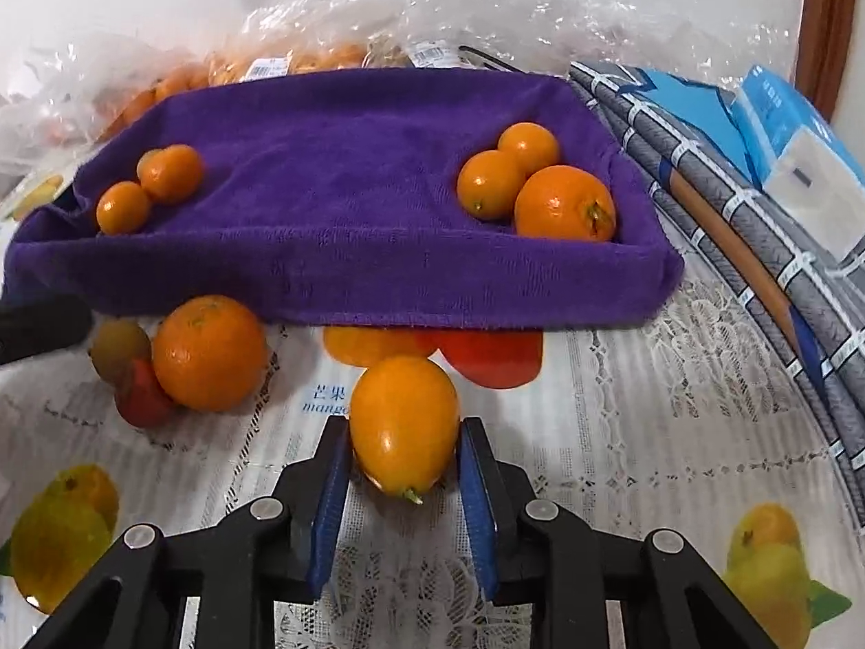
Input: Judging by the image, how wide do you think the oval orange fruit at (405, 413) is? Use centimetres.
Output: About 2.8 centimetres.
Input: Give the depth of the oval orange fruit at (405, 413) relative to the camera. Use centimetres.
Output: 10.4 centimetres from the camera.
